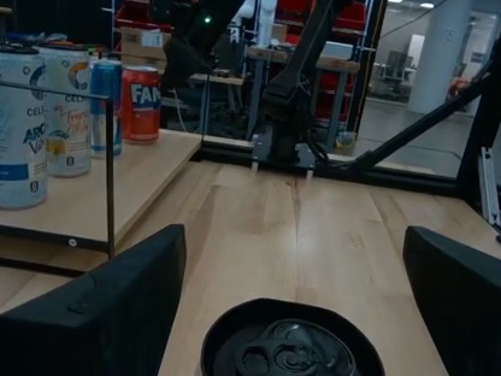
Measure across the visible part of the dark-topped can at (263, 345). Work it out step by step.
True size ~ 5.3 cm
Endpoints: (202, 345), (371, 345)
Size in the image = 371 - 202 = 169 px
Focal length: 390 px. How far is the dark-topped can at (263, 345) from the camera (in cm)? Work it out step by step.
Distance = focal length * true size / size in the image = 390 * 5.3 / 169 = 12.2 cm
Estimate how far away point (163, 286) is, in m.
0.085
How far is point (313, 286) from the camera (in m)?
0.419
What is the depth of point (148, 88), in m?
0.633
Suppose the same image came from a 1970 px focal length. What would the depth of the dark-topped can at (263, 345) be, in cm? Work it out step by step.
Distance = focal length * true size / size in the image = 1970 * 5.3 / 169 = 61.8 cm
